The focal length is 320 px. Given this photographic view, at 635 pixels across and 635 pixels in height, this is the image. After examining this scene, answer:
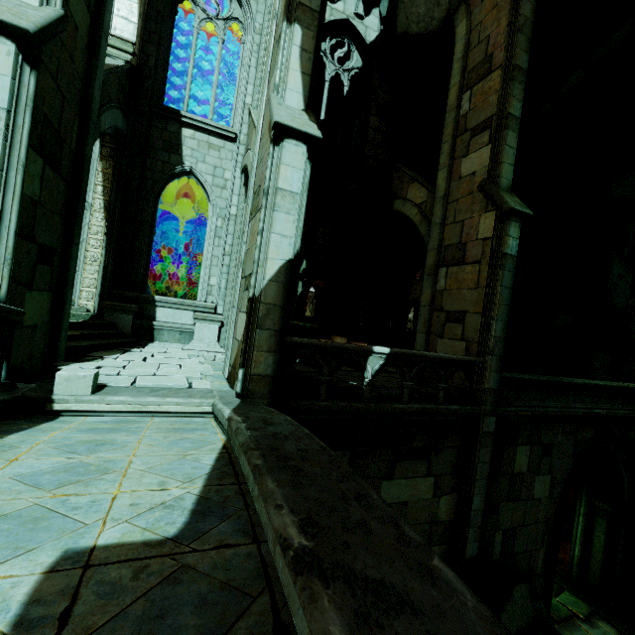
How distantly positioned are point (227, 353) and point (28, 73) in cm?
569

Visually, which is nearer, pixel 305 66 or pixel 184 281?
pixel 305 66

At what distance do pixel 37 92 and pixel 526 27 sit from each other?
1117 cm

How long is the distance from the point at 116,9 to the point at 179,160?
4.22 meters

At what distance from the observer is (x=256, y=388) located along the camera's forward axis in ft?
18.8

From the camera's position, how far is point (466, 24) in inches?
390

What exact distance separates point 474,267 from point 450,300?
1117 mm

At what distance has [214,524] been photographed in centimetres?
214

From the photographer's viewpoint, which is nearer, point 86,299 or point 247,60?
point 86,299

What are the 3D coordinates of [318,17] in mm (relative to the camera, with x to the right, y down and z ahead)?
(30, -5982, 6328)

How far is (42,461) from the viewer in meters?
2.79

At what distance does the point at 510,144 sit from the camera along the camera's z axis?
8.35m

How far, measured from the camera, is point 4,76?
168 inches

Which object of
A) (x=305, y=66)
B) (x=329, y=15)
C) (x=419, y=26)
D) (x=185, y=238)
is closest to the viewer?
(x=305, y=66)

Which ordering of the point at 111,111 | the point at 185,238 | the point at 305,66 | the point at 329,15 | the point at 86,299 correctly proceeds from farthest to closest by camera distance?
1. the point at 185,238
2. the point at 329,15
3. the point at 86,299
4. the point at 111,111
5. the point at 305,66

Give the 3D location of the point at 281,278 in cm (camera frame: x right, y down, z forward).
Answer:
(-66, -72, 581)

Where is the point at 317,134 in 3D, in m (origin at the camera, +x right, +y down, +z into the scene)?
(-0.01, -3.30, 5.73)

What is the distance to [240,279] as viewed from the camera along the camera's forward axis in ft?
24.8

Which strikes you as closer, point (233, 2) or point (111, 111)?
point (111, 111)

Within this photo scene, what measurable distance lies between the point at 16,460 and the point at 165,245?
1714 cm

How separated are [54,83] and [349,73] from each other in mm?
11124

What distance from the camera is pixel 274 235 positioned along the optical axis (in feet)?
18.8

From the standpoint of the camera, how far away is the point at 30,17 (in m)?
4.38
